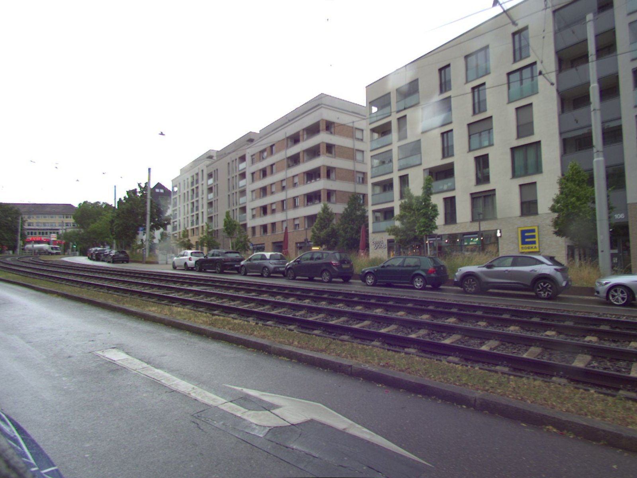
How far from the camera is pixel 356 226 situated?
45.7 meters

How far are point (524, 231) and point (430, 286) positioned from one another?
16239 millimetres

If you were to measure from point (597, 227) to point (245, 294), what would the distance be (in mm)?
16865

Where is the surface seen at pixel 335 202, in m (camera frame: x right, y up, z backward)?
(2.24, 4.43, -50.32)

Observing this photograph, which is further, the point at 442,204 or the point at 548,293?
the point at 442,204

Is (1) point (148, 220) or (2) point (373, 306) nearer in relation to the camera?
(2) point (373, 306)

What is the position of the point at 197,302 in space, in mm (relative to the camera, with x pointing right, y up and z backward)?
(-3668, -1857, -12198)

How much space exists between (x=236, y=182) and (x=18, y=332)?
2544 inches

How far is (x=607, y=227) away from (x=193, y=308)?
16.1m

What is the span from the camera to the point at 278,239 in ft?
190

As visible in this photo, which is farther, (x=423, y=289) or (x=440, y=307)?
(x=423, y=289)

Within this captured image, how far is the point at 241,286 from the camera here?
55.2ft

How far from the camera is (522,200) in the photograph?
29081 millimetres

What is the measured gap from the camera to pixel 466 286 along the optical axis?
1522 centimetres

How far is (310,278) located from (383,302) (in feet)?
29.4

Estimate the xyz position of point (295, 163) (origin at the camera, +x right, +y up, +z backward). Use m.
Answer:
(-3.38, 10.72, -58.35)

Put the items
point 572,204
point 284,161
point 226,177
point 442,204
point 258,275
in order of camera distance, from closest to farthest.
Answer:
point 572,204
point 258,275
point 442,204
point 284,161
point 226,177

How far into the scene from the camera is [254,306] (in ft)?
35.7

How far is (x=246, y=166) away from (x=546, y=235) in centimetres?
4984

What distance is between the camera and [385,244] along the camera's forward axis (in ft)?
132

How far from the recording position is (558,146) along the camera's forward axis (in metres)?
27.0

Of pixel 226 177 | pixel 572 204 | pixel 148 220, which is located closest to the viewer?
pixel 572 204

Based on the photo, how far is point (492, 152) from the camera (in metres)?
30.9
